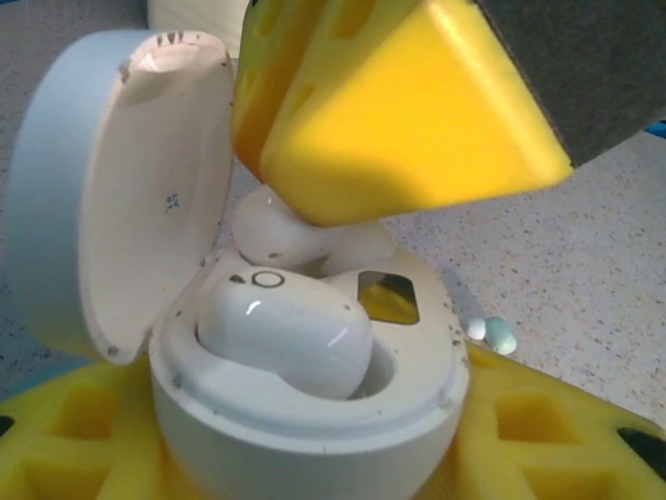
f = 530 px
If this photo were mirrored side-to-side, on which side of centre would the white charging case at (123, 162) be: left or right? right
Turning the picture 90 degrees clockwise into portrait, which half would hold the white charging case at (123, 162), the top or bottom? top
